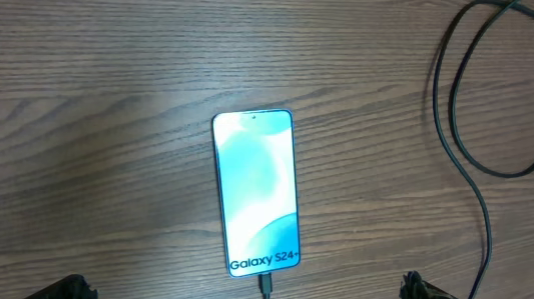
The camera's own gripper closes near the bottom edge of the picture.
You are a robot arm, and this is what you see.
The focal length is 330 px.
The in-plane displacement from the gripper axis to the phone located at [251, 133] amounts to 0.3 centimetres to the right and 2.3 centimetres down.
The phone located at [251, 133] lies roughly 21.8 centimetres from the fingertips.
